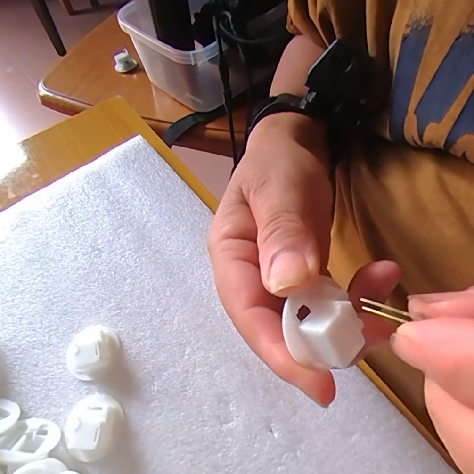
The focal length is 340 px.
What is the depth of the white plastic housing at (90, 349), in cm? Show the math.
Edges: (108, 327), (74, 377)
True span ~ 3.7 cm
Span in the image = sqrt((108 - 74)**2 + (377 - 327)**2) = 60 px
Distance = focal length * true span / span in the image = 340 * 3.7 / 60 = 21.0 cm
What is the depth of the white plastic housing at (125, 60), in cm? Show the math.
Edges: (115, 53), (130, 71)
True span ~ 3.7 cm
Span in the image = sqrt((130 - 115)**2 + (71 - 53)**2) = 23 px
Distance = focal length * true span / span in the image = 340 * 3.7 / 23 = 54.7 cm
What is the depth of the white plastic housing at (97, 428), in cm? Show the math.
Edges: (94, 394), (94, 461)
True span ~ 3.8 cm
Span in the image = 461 - 394 = 67 px
Distance = focal length * true span / span in the image = 340 * 3.8 / 67 = 19.3 cm
